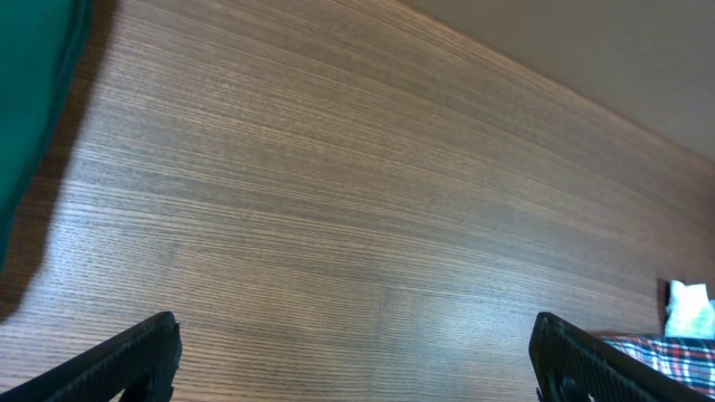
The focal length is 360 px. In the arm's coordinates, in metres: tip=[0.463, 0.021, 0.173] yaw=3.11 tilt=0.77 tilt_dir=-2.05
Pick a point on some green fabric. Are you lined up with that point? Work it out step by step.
Green fabric: pixel (43, 24)
Going straight down, the gripper lands at: (258, 299)
Error right in the image ≈ -0.138 m
Error up in the image ≈ 0.157 m
Image right, in the arm's axes = (cos(yaw), sin(yaw)) = (cos(3.11), sin(3.11)) = (-1.000, 0.032)
Image up, in the arm's axes = (-sin(yaw), cos(yaw)) = (-0.032, -1.000)
Move = error right × image right + error up × image up = -0.138 × (-1.000, 0.032) + 0.157 × (-0.032, -1.000) = (0.133, -0.161) m
New position = tip + move = (0.463, 0.021) + (0.133, -0.161) = (0.596, -0.140) m
Length of the move = √(0.133² + (-0.161)²) = 0.209 m
Lined up (within 0.02 m)? 0.209 ≥ 0.02, so no
